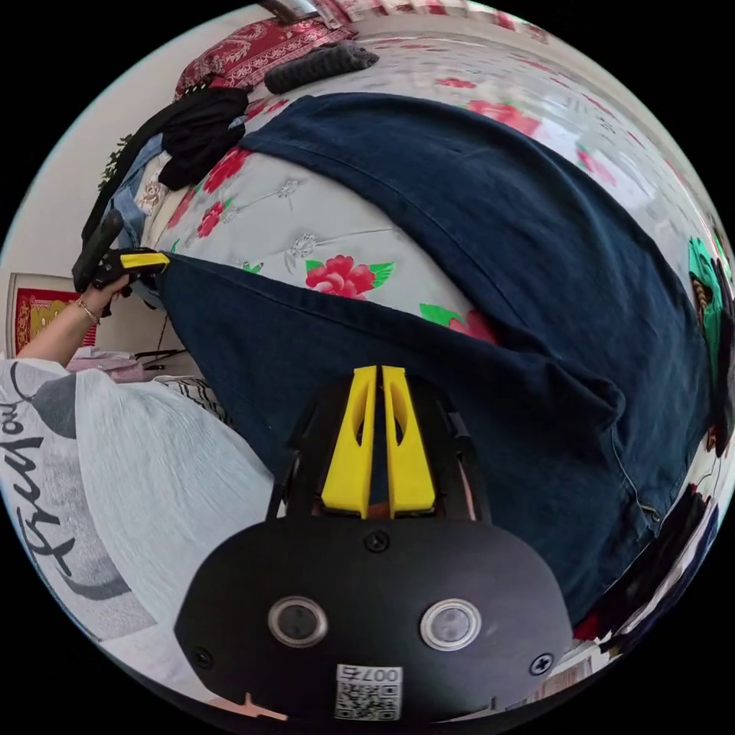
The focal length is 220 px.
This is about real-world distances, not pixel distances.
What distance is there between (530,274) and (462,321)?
81 millimetres

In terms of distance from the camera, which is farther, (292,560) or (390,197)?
(390,197)

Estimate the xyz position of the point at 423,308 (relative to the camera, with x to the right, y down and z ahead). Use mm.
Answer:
(44, -56, 170)

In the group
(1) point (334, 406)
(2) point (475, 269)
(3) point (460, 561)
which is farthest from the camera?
(2) point (475, 269)

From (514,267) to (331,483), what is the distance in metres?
0.205

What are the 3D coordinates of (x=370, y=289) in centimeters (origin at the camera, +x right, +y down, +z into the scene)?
(0.0, -7.8, 18.2)

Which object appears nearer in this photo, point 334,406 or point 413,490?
point 413,490

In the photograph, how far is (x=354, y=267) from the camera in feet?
0.618

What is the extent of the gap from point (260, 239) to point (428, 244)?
0.211 m

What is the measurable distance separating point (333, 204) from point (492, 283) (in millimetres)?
196

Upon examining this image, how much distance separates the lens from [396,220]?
17.8 cm

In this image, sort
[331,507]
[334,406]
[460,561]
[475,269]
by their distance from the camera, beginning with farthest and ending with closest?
[475,269]
[334,406]
[331,507]
[460,561]

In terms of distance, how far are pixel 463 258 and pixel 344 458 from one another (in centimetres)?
17.9

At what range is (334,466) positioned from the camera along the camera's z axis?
0.229 feet

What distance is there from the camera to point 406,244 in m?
0.177

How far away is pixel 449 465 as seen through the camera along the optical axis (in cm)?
6.8

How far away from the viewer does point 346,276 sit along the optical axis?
18.9 centimetres

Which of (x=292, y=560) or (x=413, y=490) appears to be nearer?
(x=292, y=560)

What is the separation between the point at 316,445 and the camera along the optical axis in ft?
0.253

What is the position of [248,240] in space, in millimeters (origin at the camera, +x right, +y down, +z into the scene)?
(-165, -187, 232)

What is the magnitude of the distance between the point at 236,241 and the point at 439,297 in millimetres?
289

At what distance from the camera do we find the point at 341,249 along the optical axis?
194mm

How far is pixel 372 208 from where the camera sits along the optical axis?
18.8 cm
